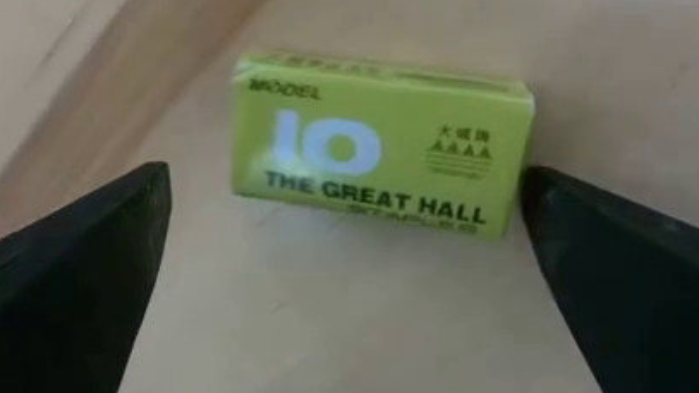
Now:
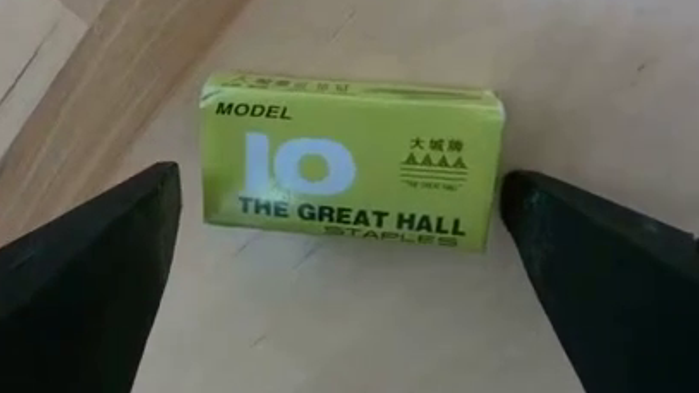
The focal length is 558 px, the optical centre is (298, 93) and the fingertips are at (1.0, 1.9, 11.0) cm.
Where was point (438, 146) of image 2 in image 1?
[465, 135]
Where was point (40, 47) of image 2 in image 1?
[80, 13]
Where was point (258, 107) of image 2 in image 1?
[290, 85]
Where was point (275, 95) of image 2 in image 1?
[307, 75]
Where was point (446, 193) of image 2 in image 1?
[469, 182]
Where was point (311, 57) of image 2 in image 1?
[346, 36]
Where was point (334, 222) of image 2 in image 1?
[357, 201]
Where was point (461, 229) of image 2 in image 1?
[481, 217]
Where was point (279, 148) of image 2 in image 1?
[308, 126]
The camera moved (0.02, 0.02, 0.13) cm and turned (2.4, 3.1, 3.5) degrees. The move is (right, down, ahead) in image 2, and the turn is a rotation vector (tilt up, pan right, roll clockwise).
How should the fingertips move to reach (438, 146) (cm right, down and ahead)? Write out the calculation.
In image 1: (465, 135)
Lens distortion: small
With the camera's turn undone = (465, 135) rotated by (-2.4, -3.1, -3.5) degrees = (436, 149)
Disparity in y = 149 − 146 = 3 px, too small to triangulate
Depth ≈ 9.0 cm
Right of the camera = (x − centre x) × depth ÷ focal length = (438 − 298) × 9.0 ÷ 558 = 2.3 cm
Down from the camera = (y − centre y) × depth ÷ focal length = (146 − 93) × 9.0 ÷ 558 = 0.9 cm
Offset = (right, down, depth) − fingertips = (2.3, 0.9, 9.0) − (1.0, 1.9, 11.0) = (1.3, -1.0, -2.0) cm
Between the fingers? maybe
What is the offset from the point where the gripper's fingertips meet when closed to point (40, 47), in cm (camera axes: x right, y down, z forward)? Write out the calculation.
In image 1: (80, 13)
Lens distortion: small
With the camera's turn undone = (80, 13) rotated by (-2.4, -3.1, -3.5) degrees = (42, 50)
Disparity in y = 50 − 47 = 3 px, too small to triangulate
Depth ≈ 11.1 cm
Right of the camera = (x − centre x) × depth ÷ focal length = (40 − 298) × 11.1 ÷ 558 = -5.1 cm
Down from the camera = (y − centre y) × depth ÷ focal length = (47 − 93) × 11.1 ÷ 558 = -0.9 cm
Offset = (right, down, depth) − fingertips = (-5.1, -0.9, 11.1) − (1.0, 1.9, 11.0) = (-6.1, -2.8, 0.1) cm
Between the fingers? no
